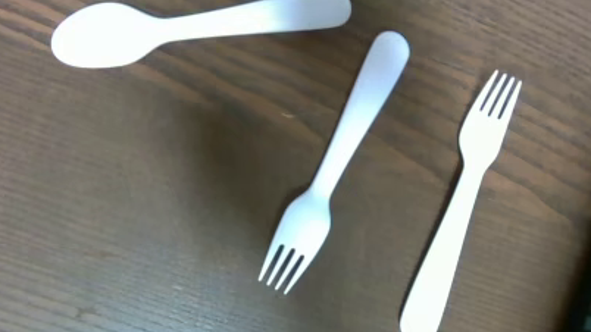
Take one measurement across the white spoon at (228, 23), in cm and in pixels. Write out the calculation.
Physical span: about 16.0 cm
Edges: (52, 40), (349, 13)
Span in pixels = sqrt((349 - 52)^2 + (40 - 13)^2) = 298 px
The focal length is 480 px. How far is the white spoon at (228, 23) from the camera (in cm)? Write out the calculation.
Depth = focal length * physical span / span in pixels = 480 * 16.0 / 298 = 25.8 cm
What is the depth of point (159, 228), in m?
0.25
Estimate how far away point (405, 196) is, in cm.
27.5
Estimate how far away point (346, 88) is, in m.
0.27
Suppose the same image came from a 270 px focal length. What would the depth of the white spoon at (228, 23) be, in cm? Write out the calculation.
Depth = focal length * physical span / span in pixels = 270 * 16.0 / 298 = 14.5 cm
